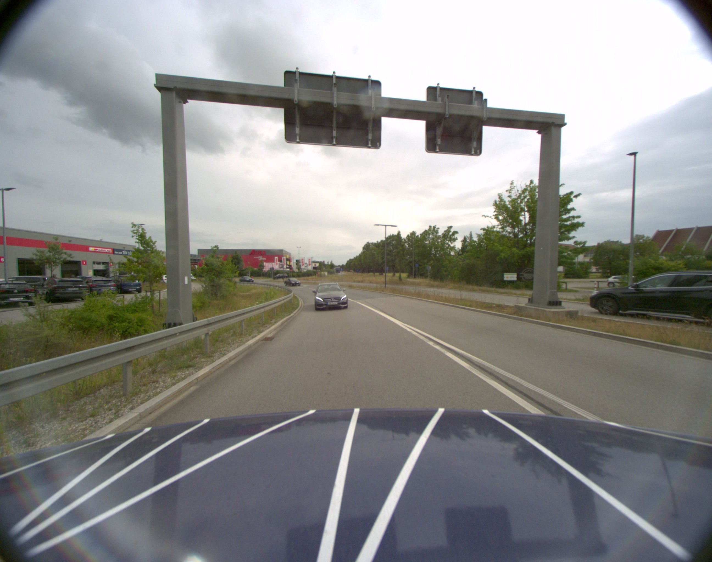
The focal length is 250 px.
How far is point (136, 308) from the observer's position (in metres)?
14.6

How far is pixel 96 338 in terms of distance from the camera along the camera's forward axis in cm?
1263

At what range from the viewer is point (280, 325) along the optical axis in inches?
378

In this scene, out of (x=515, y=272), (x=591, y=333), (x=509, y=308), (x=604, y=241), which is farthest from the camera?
(x=604, y=241)

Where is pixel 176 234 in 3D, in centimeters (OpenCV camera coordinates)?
(-479, -132, 663)

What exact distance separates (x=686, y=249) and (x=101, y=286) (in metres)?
123

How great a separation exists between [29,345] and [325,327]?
457 inches

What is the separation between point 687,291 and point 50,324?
939 inches

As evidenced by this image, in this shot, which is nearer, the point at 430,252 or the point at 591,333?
the point at 591,333

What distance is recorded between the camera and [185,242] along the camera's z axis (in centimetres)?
702

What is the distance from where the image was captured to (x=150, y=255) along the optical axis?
55.6 feet

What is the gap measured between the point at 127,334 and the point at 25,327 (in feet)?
11.6

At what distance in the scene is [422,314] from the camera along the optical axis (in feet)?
36.5

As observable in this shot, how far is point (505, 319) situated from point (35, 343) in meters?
17.2

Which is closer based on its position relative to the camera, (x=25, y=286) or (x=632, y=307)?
(x=632, y=307)

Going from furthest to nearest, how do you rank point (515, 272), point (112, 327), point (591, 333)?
1. point (515, 272)
2. point (112, 327)
3. point (591, 333)

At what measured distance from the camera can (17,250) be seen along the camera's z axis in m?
30.1

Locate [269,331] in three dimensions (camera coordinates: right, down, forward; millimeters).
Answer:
(-3045, 1640, 8659)

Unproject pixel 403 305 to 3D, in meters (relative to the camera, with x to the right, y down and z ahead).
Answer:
(2.74, 1.29, 14.74)

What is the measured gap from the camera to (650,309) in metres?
7.95

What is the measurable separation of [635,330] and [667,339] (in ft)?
5.67

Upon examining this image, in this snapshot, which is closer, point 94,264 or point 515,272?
point 515,272

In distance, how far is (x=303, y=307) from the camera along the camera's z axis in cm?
1688
